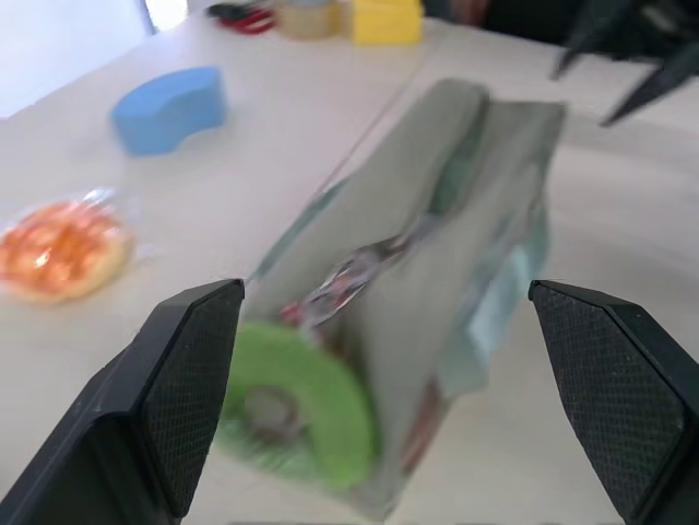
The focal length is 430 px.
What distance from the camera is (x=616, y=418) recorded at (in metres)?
0.070

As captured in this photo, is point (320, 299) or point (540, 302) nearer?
point (540, 302)

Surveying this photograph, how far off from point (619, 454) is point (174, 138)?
0.480 meters

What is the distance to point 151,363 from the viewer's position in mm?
63

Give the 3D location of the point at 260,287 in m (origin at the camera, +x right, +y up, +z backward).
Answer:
(-0.036, -0.010, -0.177)

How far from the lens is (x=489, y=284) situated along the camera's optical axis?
20.0cm

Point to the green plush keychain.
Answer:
[293, 399]

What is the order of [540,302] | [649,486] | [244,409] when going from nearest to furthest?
[649,486] → [540,302] → [244,409]

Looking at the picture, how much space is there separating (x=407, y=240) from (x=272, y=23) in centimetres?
60.4

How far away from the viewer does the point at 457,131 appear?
257mm

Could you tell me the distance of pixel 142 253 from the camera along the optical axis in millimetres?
366

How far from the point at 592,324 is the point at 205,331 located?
7.1 cm

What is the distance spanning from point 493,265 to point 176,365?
0.517ft

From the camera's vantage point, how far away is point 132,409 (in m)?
0.057

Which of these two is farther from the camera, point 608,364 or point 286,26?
point 286,26

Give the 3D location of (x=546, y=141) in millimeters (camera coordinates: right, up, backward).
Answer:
(113, 69, -246)

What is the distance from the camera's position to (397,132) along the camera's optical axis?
0.851ft

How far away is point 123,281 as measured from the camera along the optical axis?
34.8cm
